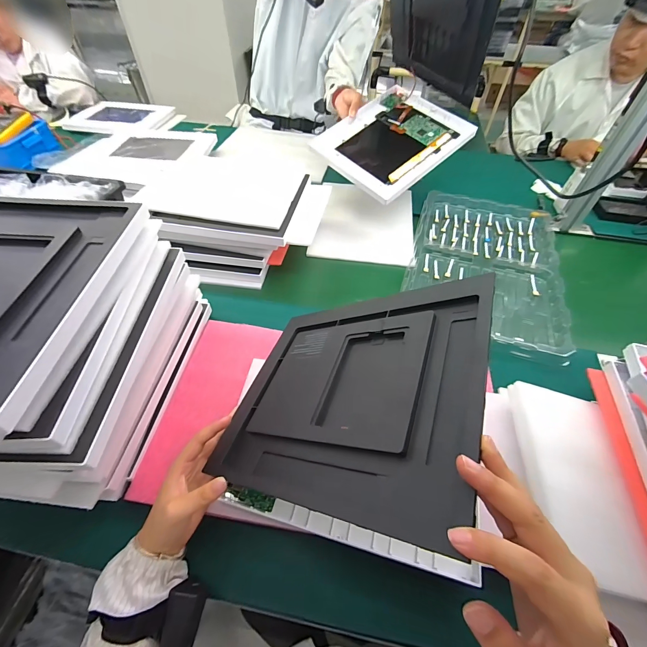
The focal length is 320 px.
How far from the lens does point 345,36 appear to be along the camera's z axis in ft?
2.944

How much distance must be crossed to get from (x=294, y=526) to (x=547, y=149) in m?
1.368

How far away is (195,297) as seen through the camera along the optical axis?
55.3 cm

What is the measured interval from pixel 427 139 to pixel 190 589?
0.885 meters

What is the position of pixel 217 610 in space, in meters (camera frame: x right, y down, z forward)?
(-0.167, 0.454, 0.505)

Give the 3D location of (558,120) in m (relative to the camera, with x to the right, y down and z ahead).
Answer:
(0.809, -0.699, 1.102)

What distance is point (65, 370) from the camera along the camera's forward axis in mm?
296

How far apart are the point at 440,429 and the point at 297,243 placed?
534mm

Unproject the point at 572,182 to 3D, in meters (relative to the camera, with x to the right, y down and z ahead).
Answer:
(0.623, -0.354, 0.801)

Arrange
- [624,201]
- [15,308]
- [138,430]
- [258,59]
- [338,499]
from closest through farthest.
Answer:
[338,499] → [15,308] → [138,430] → [624,201] → [258,59]

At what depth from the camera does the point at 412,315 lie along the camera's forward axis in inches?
13.41

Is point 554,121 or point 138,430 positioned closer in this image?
point 138,430

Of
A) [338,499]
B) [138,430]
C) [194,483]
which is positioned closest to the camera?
[338,499]

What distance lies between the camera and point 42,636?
0.674 m

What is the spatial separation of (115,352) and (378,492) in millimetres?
304

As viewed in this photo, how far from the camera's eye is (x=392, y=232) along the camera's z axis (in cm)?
80.7

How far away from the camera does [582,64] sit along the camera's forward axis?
101.1cm

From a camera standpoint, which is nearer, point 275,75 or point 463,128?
point 463,128

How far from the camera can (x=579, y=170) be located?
79.2 cm

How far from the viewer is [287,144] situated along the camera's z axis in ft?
3.569

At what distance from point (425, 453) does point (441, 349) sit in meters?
0.101

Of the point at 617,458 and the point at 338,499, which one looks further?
the point at 617,458

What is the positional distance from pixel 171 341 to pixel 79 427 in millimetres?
204
